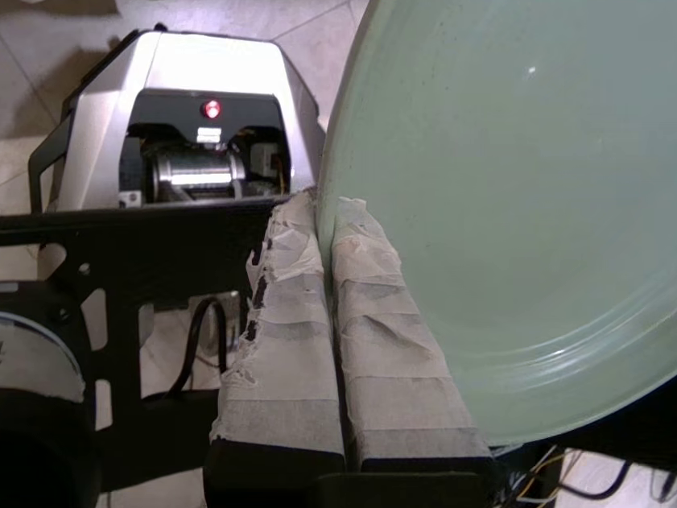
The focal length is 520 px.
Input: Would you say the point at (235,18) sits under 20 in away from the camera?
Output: No.
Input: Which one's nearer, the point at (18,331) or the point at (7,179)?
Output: The point at (18,331).
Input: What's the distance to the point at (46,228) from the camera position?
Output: 9.4 in.
